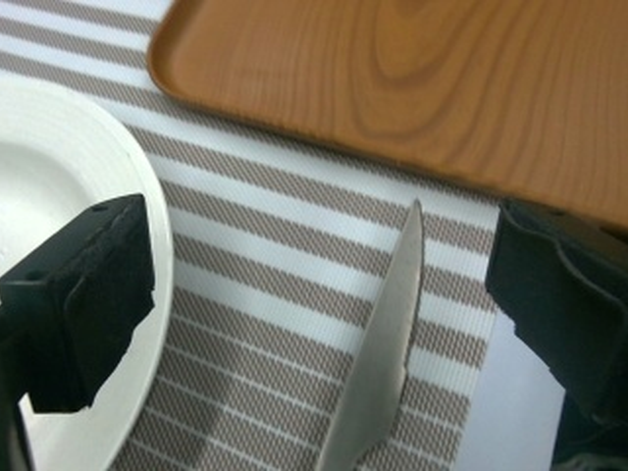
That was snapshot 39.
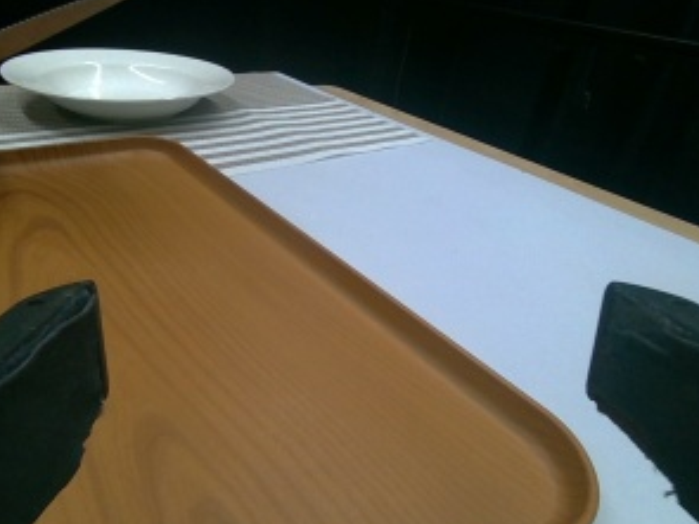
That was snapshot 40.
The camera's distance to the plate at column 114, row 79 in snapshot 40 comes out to 20.8 in.
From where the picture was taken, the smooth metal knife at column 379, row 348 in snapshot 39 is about 6.6 in away.
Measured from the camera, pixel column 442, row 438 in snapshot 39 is 6.2 in away.
